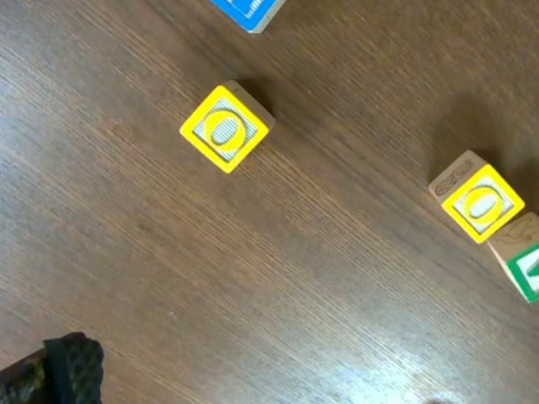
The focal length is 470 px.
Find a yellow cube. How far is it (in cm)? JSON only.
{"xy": [475, 194], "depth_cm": 22.3}
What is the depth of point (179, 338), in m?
0.283
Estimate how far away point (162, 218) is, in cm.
25.8
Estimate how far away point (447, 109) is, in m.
0.241
